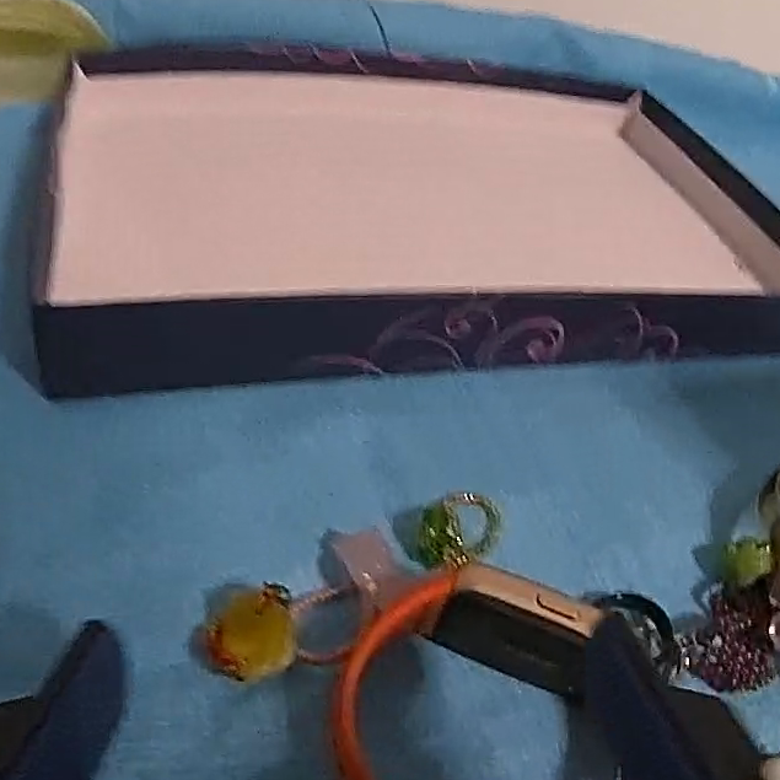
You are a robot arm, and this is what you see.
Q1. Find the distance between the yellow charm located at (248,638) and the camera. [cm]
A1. 14.6 centimeters

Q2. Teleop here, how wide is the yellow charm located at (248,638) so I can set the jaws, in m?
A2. 0.019 meters

